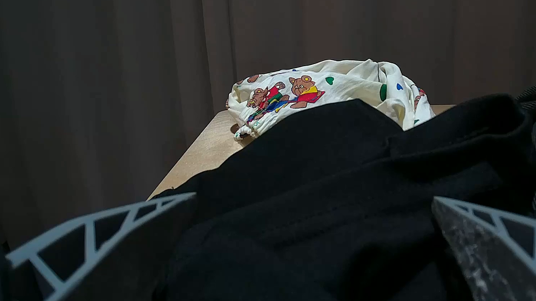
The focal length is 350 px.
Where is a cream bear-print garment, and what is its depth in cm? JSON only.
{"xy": [260, 99], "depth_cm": 31.3}
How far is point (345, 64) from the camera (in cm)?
42.9
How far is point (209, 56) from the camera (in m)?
1.011
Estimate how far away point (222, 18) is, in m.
0.984
